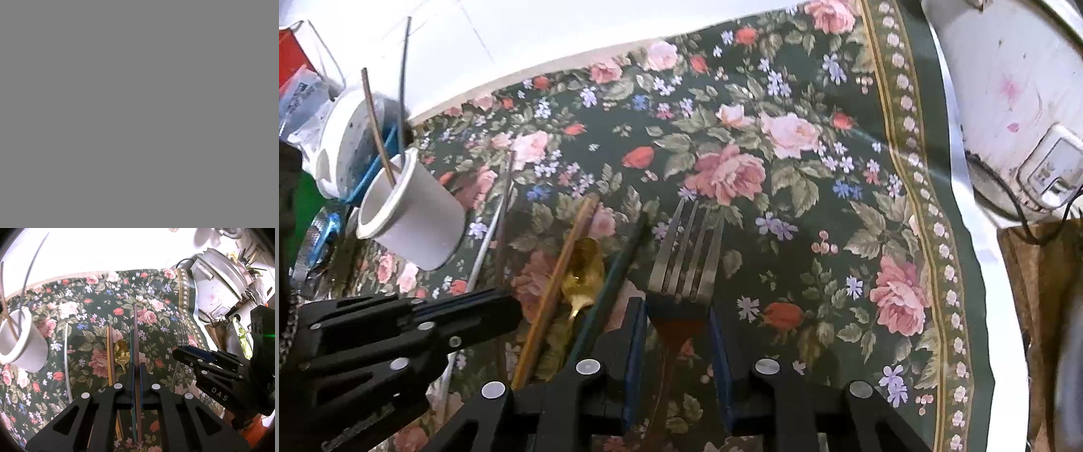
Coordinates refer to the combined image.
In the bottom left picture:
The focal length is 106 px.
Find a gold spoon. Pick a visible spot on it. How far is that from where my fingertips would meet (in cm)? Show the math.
Where the fingertips would meet: pixel (137, 366), depth: about 13.1 cm
Gold spoon: pixel (121, 351), depth: about 20.2 cm
Ahead = object depth - fingertip depth = 20.2 - 13.1 = 7.1 cm
Right of the fingertips: about -3.2 cm
Down from the fingertips: about -1.1 cm
Distance = sqrt(ahead^2 + right^2 + down^2) = sqrt(7.1^2 + (-3.2)^2 + (-1.1)^2) = 7.9 cm
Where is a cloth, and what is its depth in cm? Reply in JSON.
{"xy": [154, 285], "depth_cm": 32.6}
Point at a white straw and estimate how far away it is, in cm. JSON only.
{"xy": [65, 357], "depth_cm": 16.7}
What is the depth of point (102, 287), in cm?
28.2
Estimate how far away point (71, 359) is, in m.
0.171
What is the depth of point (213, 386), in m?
0.077
